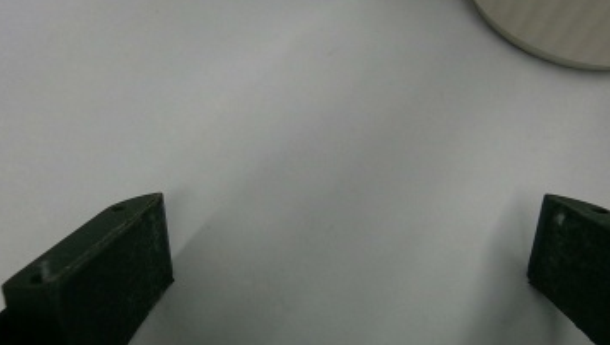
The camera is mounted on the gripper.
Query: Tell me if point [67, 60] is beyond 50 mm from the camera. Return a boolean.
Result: true
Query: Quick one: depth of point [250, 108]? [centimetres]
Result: 12.0 cm
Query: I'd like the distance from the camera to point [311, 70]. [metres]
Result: 0.126 m
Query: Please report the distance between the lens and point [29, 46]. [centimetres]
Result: 13.6 cm
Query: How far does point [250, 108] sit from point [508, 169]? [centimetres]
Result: 8.1 cm
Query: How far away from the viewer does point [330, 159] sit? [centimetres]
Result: 11.1 cm
